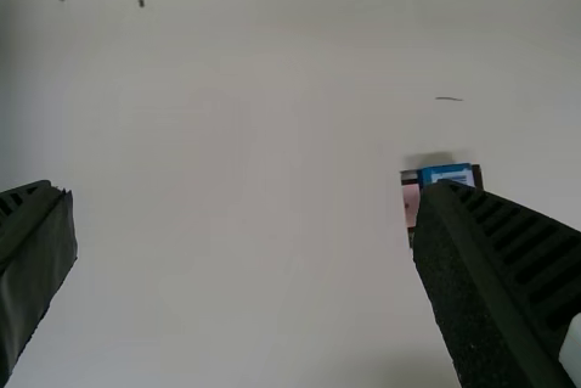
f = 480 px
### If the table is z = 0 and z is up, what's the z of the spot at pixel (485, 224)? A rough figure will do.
roughly 27 cm

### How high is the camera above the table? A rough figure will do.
roughly 36 cm

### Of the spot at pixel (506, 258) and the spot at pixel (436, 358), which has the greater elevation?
the spot at pixel (506, 258)

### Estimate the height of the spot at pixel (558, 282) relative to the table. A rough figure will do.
roughly 29 cm

